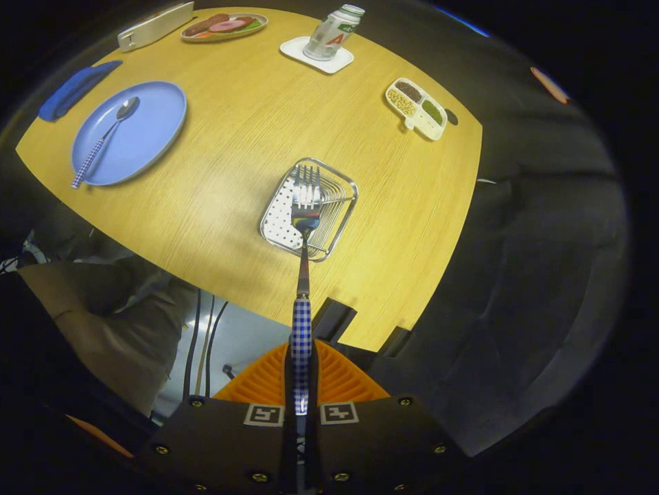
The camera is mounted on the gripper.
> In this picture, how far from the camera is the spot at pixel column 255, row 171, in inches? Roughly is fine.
About 11 in
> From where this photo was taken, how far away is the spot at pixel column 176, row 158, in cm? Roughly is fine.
About 23 cm
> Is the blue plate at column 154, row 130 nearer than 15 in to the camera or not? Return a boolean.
True
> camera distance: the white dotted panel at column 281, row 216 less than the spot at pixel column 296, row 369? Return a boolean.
False
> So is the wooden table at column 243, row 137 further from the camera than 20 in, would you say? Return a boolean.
False
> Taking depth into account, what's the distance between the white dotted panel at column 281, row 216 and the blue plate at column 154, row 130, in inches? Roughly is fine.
About 10 in
